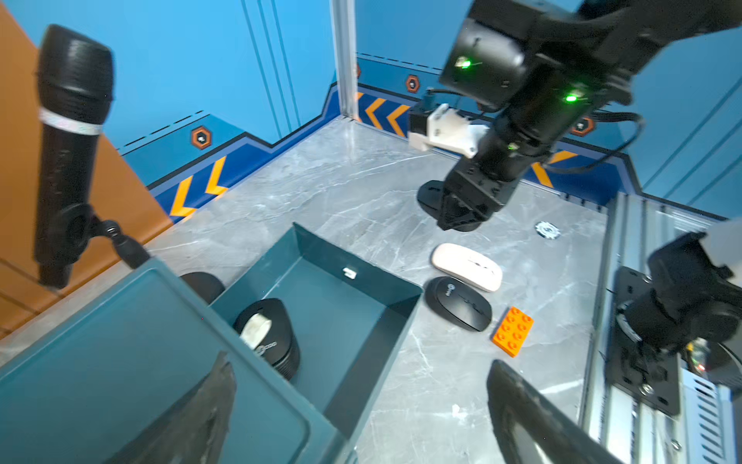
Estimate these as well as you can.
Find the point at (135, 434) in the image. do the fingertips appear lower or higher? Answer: higher
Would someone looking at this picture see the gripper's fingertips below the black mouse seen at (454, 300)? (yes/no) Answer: yes
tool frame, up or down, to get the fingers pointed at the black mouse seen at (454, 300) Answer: down
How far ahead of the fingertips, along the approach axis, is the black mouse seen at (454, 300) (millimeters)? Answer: 234
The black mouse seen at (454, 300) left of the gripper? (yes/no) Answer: no
